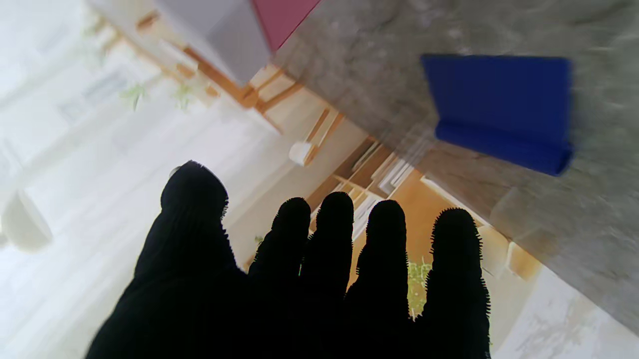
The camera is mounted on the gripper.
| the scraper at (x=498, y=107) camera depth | 22.0 cm |
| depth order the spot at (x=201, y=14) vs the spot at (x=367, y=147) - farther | the spot at (x=367, y=147) |
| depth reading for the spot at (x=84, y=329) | 43.3 cm |
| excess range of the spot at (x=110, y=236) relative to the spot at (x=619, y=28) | 34.6 cm |
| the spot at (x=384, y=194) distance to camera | 50.6 cm |
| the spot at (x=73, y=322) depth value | 43.4 cm |
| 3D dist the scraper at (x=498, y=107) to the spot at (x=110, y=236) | 58.5 cm |
